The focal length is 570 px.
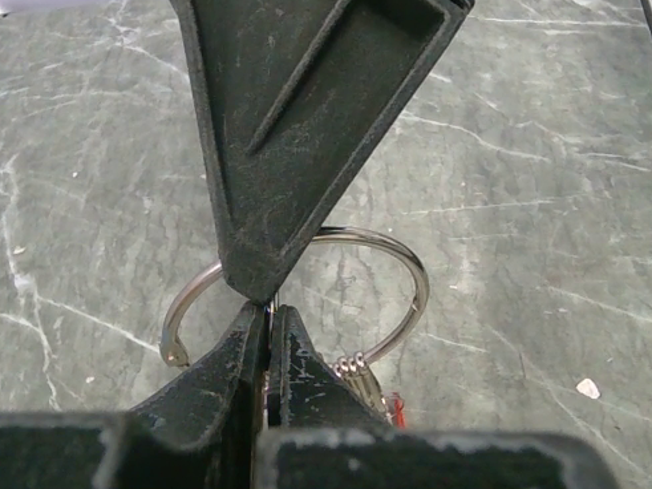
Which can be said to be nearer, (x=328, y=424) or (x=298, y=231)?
(x=328, y=424)

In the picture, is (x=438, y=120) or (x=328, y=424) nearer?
(x=328, y=424)

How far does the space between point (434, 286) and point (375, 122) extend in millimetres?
208

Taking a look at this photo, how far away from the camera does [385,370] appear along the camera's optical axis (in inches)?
11.98

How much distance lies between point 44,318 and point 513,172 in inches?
12.55

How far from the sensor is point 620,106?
381 mm

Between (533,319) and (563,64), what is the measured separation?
0.21 meters

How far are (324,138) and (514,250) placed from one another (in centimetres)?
22.6

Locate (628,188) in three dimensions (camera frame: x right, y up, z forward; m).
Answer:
(0.176, 0.033, 0.342)

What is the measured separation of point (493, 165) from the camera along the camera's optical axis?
14.65 inches

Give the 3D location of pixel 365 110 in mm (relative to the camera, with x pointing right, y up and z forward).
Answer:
(9, 31, 136)

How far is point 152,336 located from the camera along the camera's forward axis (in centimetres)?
34.6

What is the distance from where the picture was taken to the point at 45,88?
1.781 feet

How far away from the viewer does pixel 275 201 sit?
0.447ft

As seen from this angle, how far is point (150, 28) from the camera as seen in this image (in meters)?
0.57

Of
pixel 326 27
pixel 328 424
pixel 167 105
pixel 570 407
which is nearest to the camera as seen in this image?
pixel 328 424

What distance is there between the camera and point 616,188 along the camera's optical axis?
34.3 centimetres

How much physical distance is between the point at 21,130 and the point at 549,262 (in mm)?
455

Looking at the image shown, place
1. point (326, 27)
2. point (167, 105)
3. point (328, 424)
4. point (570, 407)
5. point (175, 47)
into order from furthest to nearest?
point (175, 47) → point (167, 105) → point (570, 407) → point (326, 27) → point (328, 424)

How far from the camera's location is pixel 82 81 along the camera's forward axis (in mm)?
535

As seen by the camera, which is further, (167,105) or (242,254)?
(167,105)

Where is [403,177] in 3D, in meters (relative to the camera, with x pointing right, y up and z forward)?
(0.050, 0.044, 0.381)

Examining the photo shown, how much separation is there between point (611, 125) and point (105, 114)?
396 millimetres
